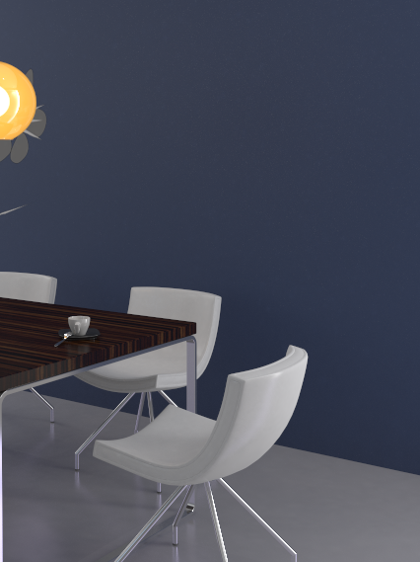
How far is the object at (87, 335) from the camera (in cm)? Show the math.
Edge pixels: (58, 334), (99, 332)
Actual size ~ 15.7 cm
Size in the image = sqrt((99 - 58)**2 + (334 - 332)**2) = 41 px
Focal length ~ 870 px
Distance from the camera = focal length * actual size / size in the image = 870 * 15.7 / 41 = 333.1 cm
